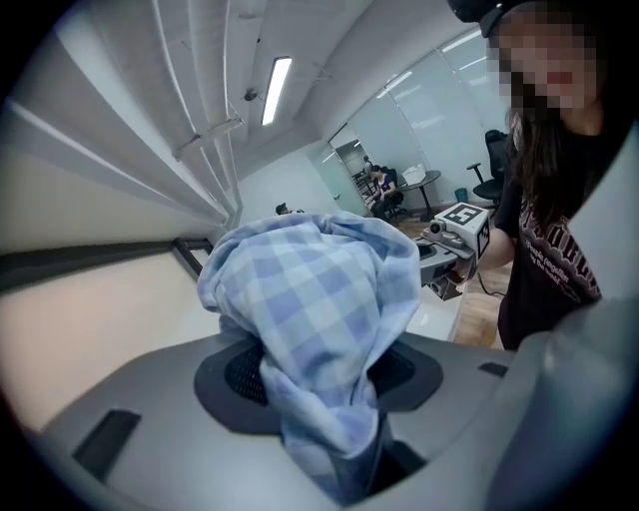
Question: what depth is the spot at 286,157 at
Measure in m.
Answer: 3.025 m

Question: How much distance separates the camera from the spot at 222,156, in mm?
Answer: 885 mm

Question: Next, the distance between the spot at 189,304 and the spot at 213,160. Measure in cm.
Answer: 309.8 cm

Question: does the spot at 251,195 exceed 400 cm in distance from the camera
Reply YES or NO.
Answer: NO

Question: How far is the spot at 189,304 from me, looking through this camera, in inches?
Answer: 30.8 in

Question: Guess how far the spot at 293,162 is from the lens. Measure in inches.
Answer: 122.0 in

